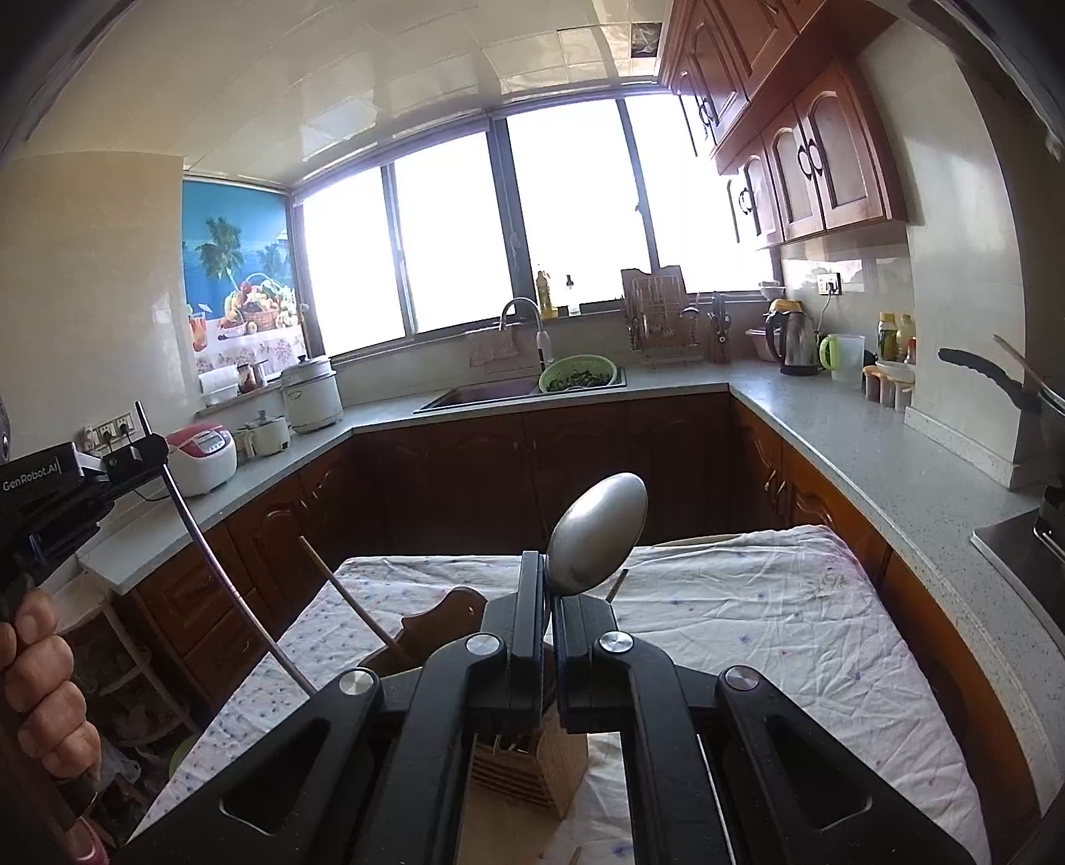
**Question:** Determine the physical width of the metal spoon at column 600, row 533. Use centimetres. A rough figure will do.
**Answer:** about 2 centimetres

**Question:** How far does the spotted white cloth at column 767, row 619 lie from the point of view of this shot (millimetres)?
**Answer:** about 382 millimetres

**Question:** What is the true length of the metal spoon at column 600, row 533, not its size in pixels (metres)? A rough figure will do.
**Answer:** about 0.04 metres

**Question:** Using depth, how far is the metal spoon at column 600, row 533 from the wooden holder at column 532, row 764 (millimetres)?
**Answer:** about 182 millimetres

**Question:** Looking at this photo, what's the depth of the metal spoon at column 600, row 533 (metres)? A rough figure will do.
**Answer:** about 0.10 metres

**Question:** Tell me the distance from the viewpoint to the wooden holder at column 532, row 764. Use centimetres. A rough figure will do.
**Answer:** about 19 centimetres

